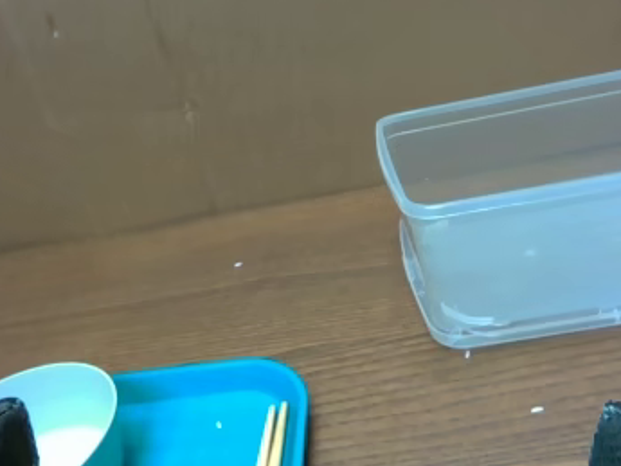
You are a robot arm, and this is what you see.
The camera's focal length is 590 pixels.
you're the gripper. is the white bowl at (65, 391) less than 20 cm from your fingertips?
no
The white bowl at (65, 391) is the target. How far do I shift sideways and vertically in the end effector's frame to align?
15.4 cm left, 17.9 cm down
